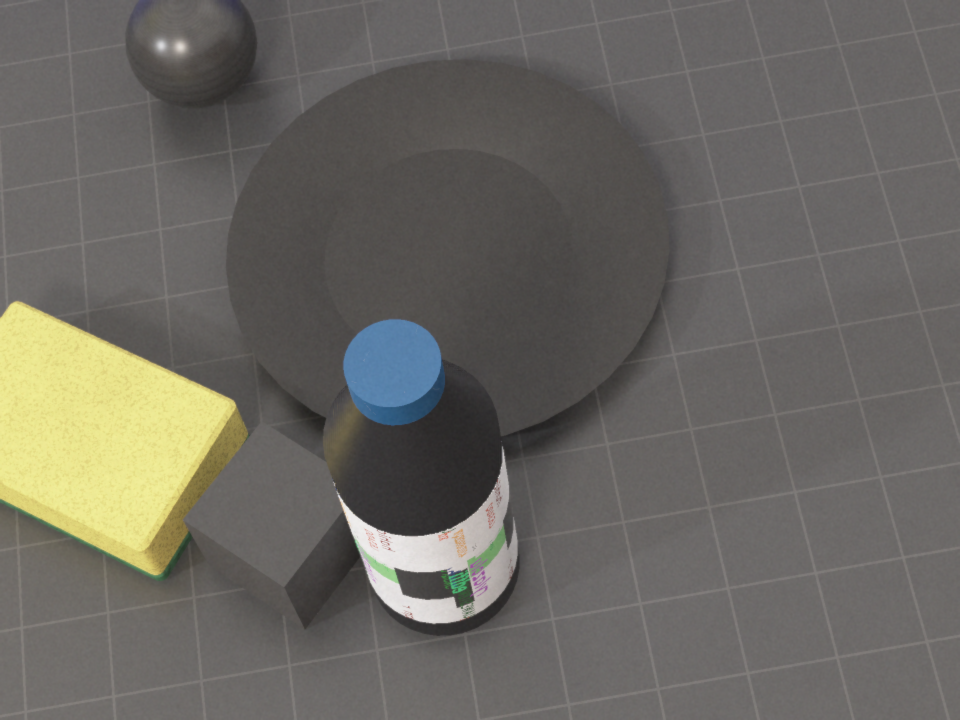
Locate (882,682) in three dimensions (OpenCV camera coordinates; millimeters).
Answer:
(149, 119, 685)

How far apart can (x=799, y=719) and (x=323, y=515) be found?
0.624 feet

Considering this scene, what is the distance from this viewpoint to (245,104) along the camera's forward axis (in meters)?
0.82

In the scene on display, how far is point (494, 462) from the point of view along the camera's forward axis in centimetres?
60.8

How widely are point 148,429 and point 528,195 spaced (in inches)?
7.53

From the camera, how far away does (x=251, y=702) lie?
70.0 cm

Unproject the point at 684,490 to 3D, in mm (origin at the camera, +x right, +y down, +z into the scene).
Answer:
(80, 51, 725)

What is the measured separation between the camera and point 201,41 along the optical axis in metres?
0.78

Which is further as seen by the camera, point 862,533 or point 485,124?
point 485,124

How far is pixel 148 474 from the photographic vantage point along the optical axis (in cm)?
70.6

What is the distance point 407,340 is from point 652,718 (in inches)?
7.91

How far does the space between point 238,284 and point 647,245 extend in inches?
6.67

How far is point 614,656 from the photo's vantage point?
0.70 metres

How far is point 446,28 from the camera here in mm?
835

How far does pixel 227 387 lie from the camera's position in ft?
2.50

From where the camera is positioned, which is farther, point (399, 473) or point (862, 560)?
point (862, 560)

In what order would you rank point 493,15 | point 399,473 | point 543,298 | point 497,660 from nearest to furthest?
1. point 399,473
2. point 497,660
3. point 543,298
4. point 493,15
